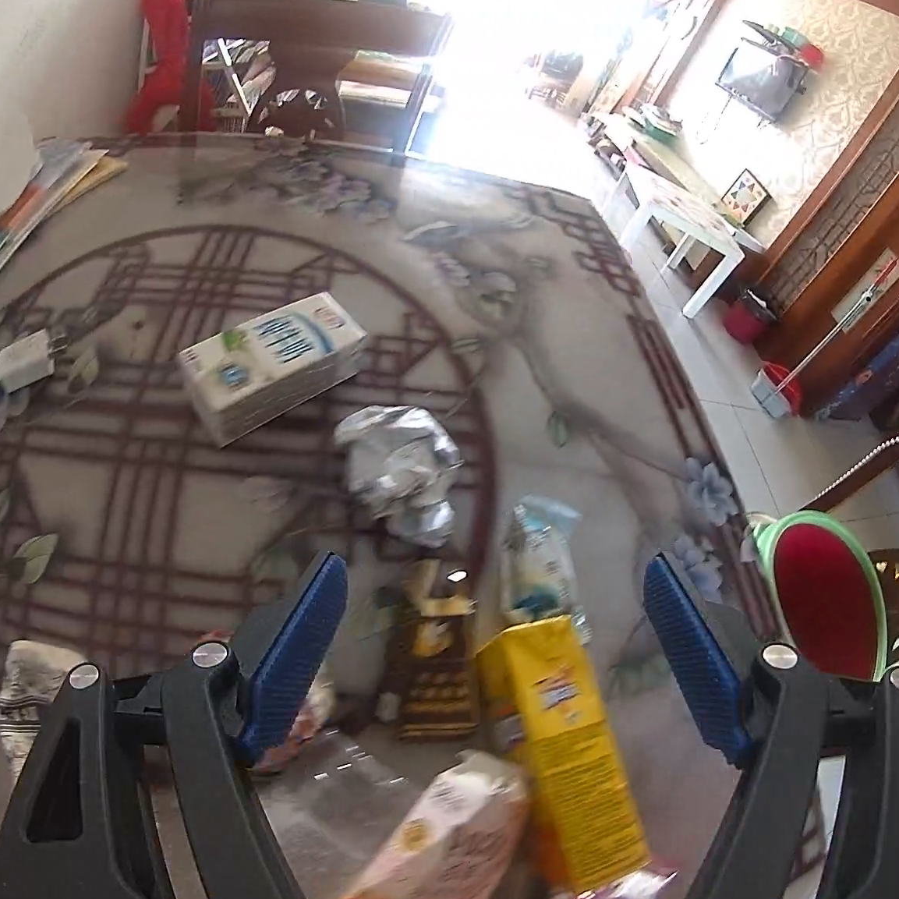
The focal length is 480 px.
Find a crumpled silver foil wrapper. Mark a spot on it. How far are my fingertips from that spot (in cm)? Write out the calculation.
Where the fingertips would meet: at (495, 562), depth ≈ 13.1 cm
Crumpled silver foil wrapper: at (402, 470), depth ≈ 24.0 cm
Forward = object depth - fingertip depth = 24.0 - 13.1 = 10.9 cm
Right of the fingertips ≈ -4.7 cm
Down from the fingertips ≈ -1.8 cm
Distance = √(forward² + right² + down²) = √(10.9² + (-4.7)² + (-1.8)²) = 12.0 cm
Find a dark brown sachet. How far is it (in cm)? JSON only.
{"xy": [437, 652], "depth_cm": 21.6}
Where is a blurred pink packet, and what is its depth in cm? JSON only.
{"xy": [440, 848], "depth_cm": 12.2}
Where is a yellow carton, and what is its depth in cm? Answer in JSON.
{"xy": [559, 738], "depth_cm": 17.2}
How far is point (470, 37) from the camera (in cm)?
371.3
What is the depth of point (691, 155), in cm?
283.7
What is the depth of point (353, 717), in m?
0.200
